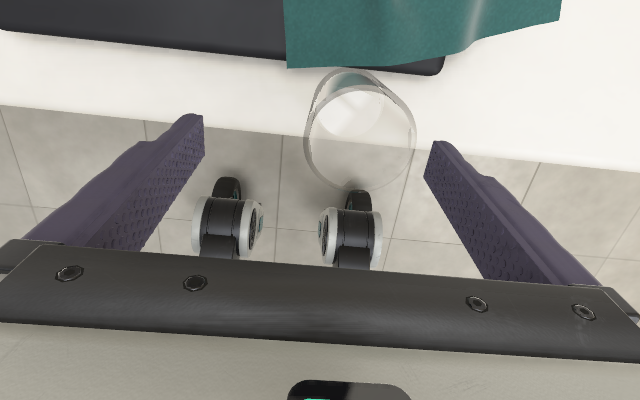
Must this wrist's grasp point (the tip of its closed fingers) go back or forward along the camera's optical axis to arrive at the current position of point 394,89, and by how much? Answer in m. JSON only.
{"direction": "forward", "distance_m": 0.064}

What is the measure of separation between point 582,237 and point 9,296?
1.546 meters

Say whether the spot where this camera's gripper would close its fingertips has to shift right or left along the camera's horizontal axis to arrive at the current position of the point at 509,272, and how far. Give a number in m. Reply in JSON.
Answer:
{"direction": "right", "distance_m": 0.066}

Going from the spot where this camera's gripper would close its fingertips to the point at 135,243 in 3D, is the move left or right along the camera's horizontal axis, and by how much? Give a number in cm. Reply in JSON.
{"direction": "left", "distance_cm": 6.3}

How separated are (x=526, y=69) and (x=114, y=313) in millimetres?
299

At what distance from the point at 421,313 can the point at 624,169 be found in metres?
0.346

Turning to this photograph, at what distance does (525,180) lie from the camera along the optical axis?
3.749 ft

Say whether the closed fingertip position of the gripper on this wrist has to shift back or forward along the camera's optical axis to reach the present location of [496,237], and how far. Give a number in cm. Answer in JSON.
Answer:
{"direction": "back", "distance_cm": 7.4}

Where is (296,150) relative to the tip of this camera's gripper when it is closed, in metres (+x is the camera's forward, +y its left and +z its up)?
(0.878, 0.070, 0.120)

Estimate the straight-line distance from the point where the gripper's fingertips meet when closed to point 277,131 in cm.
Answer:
9.4

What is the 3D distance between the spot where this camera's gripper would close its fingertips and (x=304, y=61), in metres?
0.070

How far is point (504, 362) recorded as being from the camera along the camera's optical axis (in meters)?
0.063

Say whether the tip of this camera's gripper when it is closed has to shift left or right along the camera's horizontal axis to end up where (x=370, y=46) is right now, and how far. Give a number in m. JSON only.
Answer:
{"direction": "right", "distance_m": 0.034}

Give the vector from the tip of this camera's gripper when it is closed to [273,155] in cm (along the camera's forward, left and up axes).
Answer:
(88.6, 14.1, 10.5)

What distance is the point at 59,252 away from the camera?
75 millimetres

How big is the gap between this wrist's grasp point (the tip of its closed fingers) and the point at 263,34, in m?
0.088

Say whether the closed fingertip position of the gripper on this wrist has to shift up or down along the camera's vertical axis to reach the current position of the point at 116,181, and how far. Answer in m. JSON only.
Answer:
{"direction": "down", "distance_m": 0.024}

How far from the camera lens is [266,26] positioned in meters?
0.229

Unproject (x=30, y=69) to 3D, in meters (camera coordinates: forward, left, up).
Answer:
(0.261, 0.211, 0.095)

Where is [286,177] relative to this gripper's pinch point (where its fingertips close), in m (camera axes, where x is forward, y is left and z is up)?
(0.923, 0.105, 0.041)
